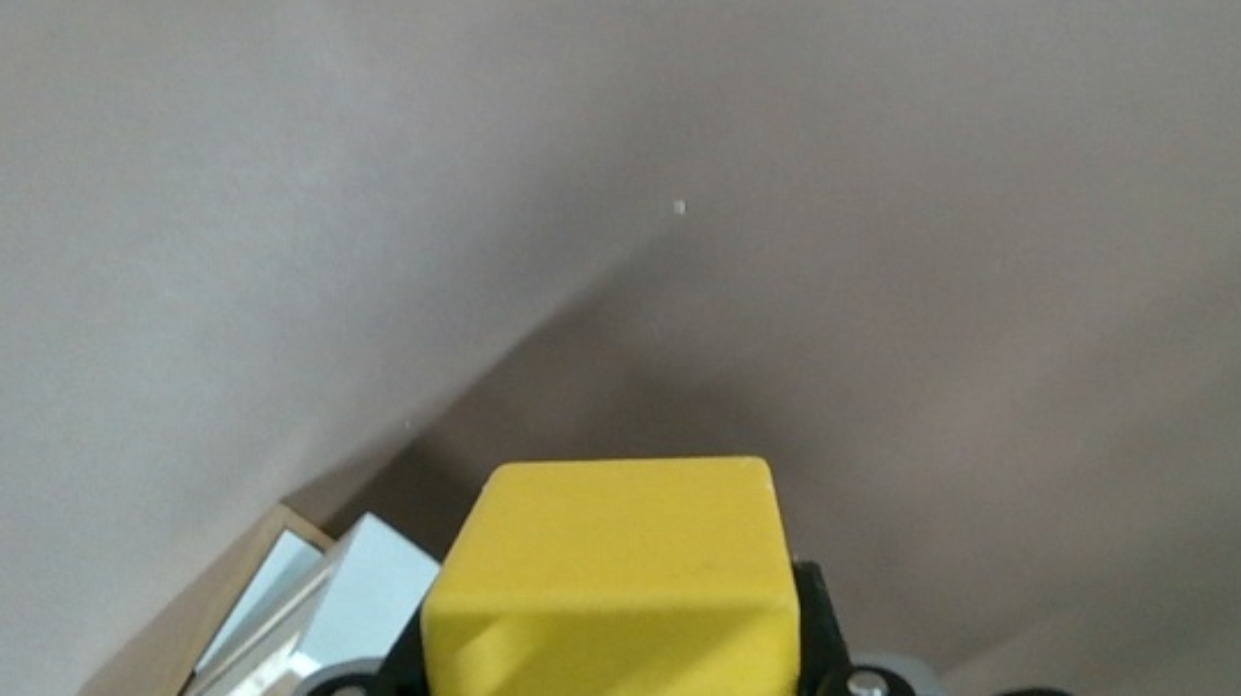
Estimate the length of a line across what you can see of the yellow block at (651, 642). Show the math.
Actual span ≈ 5.2 cm
Edge pixels: (425, 642), (796, 642)
Apparent span = 796 − 425 = 371 px
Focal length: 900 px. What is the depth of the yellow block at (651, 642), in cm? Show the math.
Distance = focal length × actual span ÷ apparent span = 900 × 5.2 ÷ 371 = 12.6 cm
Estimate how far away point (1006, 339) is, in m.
0.472
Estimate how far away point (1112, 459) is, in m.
0.504
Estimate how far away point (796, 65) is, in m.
0.413
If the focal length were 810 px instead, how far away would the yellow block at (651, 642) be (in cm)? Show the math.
Distance = focal length × actual span ÷ apparent span = 810 × 5.2 ÷ 371 = 11.4 cm
